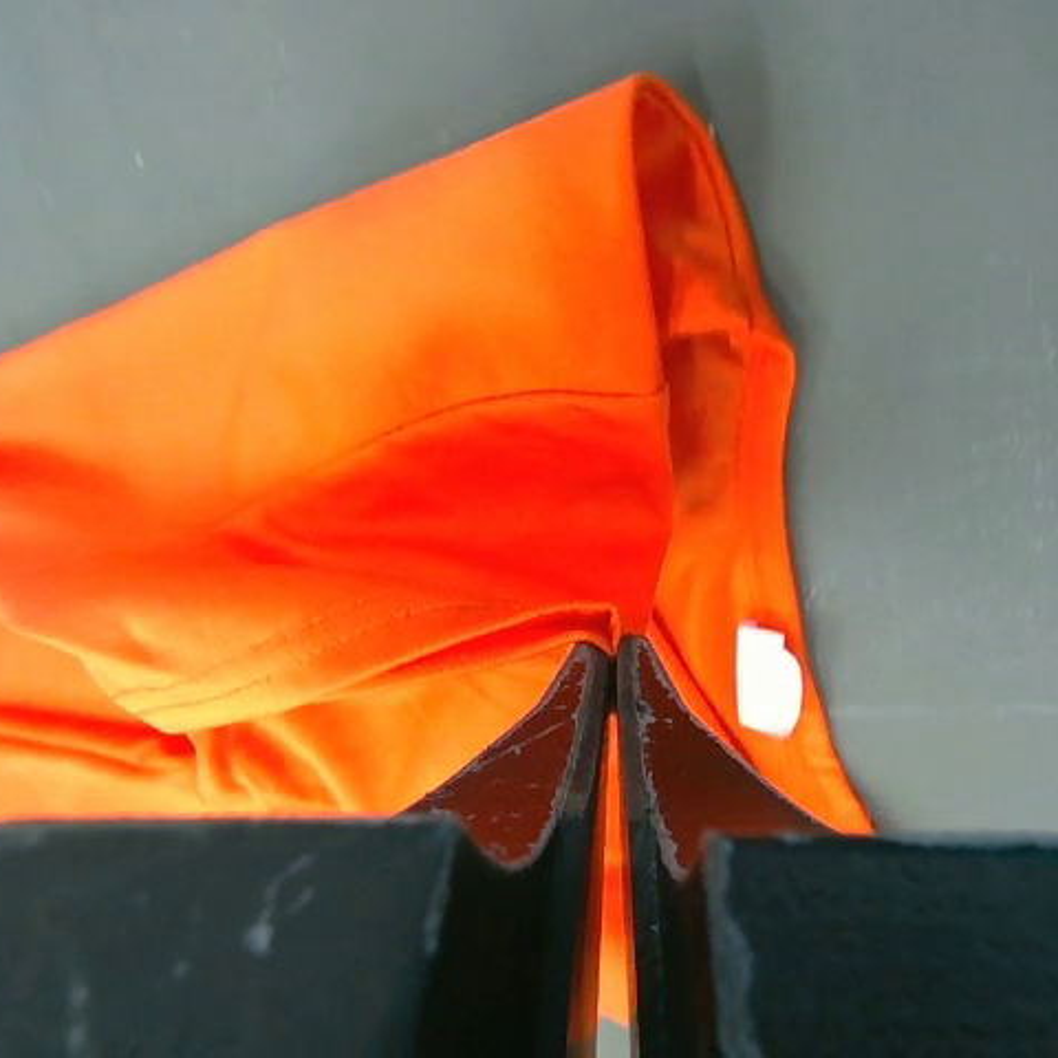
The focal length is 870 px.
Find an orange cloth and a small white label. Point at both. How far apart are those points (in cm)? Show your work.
Orange cloth: at (281, 527), depth ≈ 21.8 cm
Small white label: at (765, 671), depth ≈ 22.0 cm
Gap in the image plane ≈ 12.8 cm
Depth gap = 22.0 − 21.8 = 0.2 cm
Distance = √(gap in the image plane² + depth gap²) = √(12.8² + 0.2²) = 12.8 cm
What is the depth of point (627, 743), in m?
0.10
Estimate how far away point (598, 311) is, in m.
0.18
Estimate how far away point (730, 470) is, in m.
0.21
